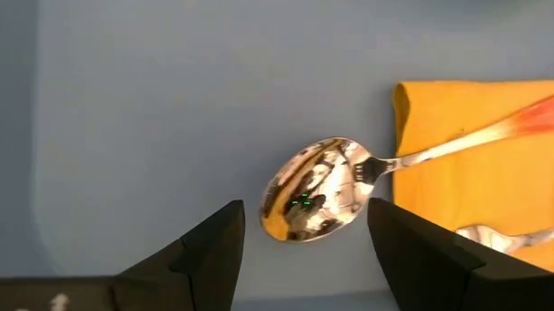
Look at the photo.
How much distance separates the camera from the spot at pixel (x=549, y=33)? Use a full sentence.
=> From the look of it, the spot at pixel (x=549, y=33) is 189 mm from the camera.
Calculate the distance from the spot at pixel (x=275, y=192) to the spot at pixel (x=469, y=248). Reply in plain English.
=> Straight-line distance, the spot at pixel (x=275, y=192) to the spot at pixel (x=469, y=248): 72 mm.
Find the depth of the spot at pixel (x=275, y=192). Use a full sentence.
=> Looking through the camera, the spot at pixel (x=275, y=192) is about 123 mm away.
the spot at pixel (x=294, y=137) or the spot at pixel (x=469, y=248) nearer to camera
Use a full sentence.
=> Comparing the spot at pixel (x=294, y=137) and the spot at pixel (x=469, y=248), the smaller distance from the camera belongs to the spot at pixel (x=469, y=248).
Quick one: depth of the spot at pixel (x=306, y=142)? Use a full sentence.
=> Seen from the camera, the spot at pixel (x=306, y=142) lies at a depth of 143 mm.
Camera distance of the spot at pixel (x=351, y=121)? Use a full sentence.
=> Along the camera's viewing axis, the spot at pixel (x=351, y=121) is 150 mm out.
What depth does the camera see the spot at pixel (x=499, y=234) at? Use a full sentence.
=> Looking through the camera, the spot at pixel (x=499, y=234) is about 168 mm away.
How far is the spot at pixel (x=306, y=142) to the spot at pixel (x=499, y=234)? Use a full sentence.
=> The distance from the spot at pixel (x=306, y=142) to the spot at pixel (x=499, y=234) is 128 mm.
